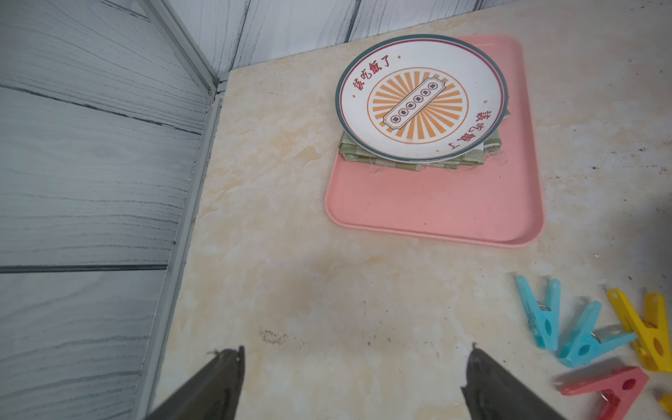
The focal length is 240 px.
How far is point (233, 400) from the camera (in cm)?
9.2
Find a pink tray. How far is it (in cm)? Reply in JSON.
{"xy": [477, 204], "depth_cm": 24.3}
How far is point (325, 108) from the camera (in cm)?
34.5
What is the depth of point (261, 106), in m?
0.374
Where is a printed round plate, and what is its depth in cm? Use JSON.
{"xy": [421, 92], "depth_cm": 29.9}
